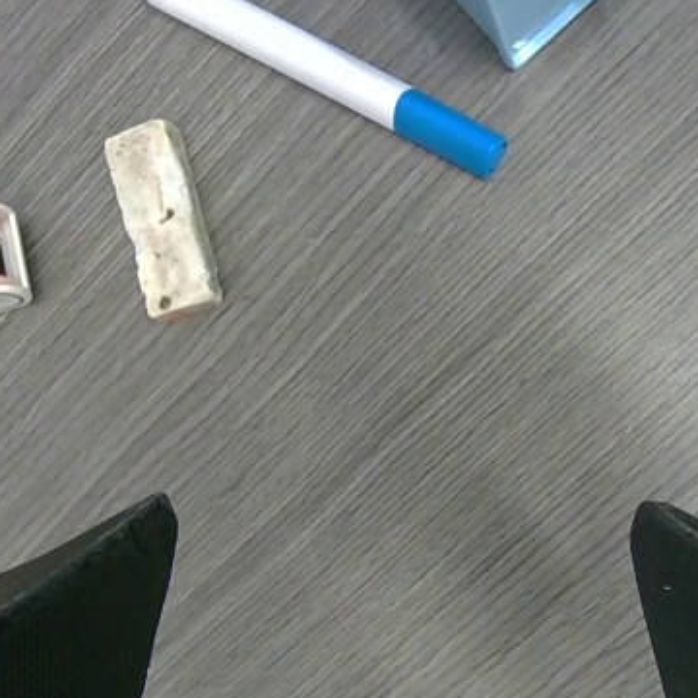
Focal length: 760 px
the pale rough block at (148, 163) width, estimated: 0.021m
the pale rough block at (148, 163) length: 0.055m
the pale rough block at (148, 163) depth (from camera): 0.213m
